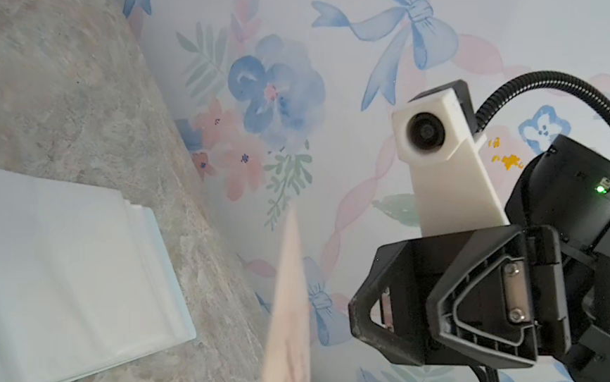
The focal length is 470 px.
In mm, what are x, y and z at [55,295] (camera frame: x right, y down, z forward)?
(-175, 70, 328)

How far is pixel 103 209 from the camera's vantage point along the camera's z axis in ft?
1.40

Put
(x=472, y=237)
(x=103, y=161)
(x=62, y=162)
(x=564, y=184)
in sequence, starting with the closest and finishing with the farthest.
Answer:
1. (x=472, y=237)
2. (x=564, y=184)
3. (x=62, y=162)
4. (x=103, y=161)

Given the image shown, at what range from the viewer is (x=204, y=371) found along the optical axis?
1.606 feet

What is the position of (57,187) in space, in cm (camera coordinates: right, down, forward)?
(-20.0, 0.0, 38.6)

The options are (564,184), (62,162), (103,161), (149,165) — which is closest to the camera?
(564,184)

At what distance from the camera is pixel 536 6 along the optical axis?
637 millimetres

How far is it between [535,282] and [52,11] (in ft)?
1.74

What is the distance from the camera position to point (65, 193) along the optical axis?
391mm

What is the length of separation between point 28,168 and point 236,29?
1.331 feet

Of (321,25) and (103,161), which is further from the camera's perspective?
(321,25)

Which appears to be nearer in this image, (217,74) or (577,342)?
(577,342)

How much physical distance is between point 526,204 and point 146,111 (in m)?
0.48

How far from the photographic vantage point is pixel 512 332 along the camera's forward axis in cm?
22.5

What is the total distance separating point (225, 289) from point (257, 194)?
6.75 inches

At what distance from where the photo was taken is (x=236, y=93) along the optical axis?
729 millimetres

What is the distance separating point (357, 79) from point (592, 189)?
44.2 cm

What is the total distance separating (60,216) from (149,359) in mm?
144

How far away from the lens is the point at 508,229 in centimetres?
23.5

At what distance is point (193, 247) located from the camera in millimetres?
588

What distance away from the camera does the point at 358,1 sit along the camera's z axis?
684 millimetres

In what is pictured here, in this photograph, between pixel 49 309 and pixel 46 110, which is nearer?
pixel 49 309

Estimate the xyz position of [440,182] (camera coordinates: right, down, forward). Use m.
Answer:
(0.079, -0.003, 0.276)
